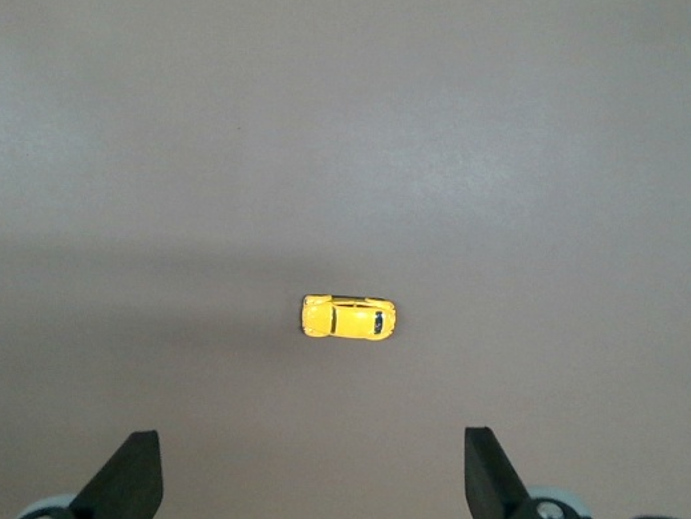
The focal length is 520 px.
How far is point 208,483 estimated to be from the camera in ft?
2.082

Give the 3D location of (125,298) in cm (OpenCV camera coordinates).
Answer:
(-26.1, 4.6, 61.2)

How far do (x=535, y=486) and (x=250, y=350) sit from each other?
376 millimetres

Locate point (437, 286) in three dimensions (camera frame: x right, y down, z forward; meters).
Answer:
(0.107, 0.032, 0.603)

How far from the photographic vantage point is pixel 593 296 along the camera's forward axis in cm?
59.9

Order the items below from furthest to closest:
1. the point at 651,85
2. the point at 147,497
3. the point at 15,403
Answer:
1. the point at 15,403
2. the point at 651,85
3. the point at 147,497

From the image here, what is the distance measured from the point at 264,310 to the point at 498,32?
1.365 ft

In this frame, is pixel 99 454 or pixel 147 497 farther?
pixel 99 454

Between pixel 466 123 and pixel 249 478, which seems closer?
pixel 466 123

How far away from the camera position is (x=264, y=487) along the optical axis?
2.078ft

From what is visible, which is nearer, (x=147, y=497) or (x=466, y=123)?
(x=147, y=497)

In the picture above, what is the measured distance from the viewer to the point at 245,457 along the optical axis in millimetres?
630

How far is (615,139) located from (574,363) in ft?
0.871

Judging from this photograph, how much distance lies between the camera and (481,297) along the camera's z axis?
23.72 inches

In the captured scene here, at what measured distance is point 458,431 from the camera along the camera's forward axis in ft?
2.034

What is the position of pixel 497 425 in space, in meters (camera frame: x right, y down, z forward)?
(0.182, 0.198, 0.618)

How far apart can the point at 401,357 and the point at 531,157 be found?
27.6 cm

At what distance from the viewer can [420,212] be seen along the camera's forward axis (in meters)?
0.594

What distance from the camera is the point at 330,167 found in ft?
1.937

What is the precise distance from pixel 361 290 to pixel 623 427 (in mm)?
356

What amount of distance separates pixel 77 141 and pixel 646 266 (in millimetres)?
677

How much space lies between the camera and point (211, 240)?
603 mm

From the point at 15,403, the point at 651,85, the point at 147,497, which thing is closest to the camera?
the point at 147,497
